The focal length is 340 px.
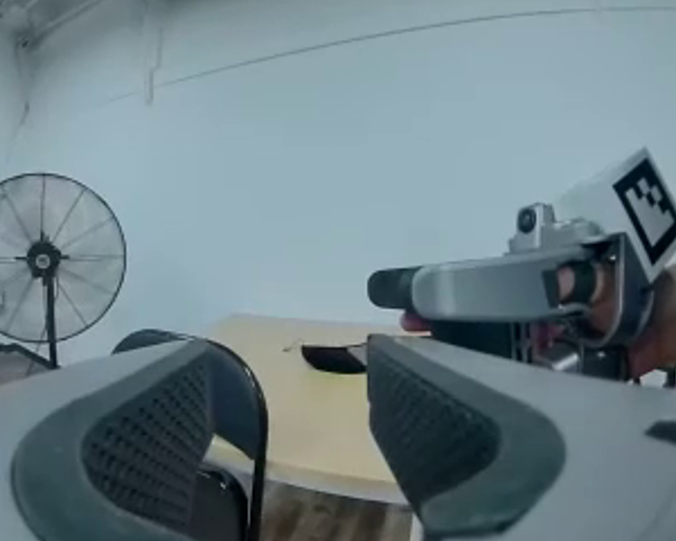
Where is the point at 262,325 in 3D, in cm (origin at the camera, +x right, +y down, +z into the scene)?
(-35.5, 27.2, 164.0)

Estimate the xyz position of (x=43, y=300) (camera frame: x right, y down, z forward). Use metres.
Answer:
(-1.358, 0.220, 1.301)

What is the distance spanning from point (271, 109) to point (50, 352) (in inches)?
68.35

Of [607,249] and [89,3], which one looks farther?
[89,3]

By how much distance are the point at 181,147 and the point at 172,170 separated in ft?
0.506

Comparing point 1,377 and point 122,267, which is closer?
point 122,267

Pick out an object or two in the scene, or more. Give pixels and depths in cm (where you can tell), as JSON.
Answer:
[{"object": "chair", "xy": [226, 528]}, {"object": "standing fan", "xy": [39, 264], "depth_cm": 119.8}]

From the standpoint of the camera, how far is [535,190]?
1475mm

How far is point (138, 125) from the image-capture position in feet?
6.313

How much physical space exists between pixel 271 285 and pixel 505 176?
4.195ft

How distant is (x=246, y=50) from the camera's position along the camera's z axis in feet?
5.542

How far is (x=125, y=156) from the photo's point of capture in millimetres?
1979

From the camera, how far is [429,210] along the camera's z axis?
5.227ft

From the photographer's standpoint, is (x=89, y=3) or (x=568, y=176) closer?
(x=568, y=176)

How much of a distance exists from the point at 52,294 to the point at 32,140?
6.966 feet

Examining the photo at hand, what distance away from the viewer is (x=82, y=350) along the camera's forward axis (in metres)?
2.244

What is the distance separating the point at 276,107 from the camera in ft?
5.552

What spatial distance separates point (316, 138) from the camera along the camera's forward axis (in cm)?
166.6
